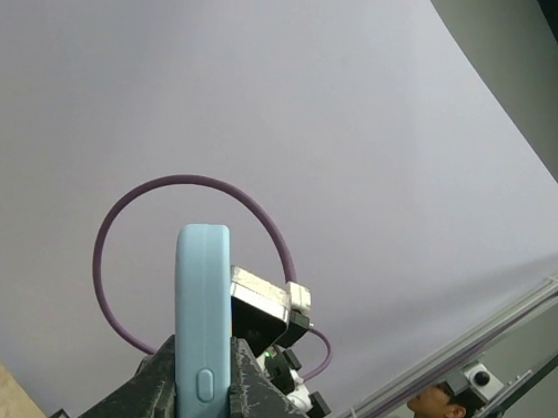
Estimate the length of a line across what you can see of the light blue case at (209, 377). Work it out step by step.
Physical size ≈ 1.2 cm
Edge pixels: (175, 377), (230, 377)
Size in pixels = 230 - 175 = 55 px
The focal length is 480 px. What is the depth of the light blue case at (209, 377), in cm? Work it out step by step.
Distance = focal length * physical size / size in pixels = 480 * 1.2 / 55 = 10.5 cm
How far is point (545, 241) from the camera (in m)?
0.789
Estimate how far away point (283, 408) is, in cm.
8.9
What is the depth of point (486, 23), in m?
2.100
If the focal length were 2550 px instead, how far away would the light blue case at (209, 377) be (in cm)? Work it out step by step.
Distance = focal length * physical size / size in pixels = 2550 * 1.2 / 55 = 55.6 cm
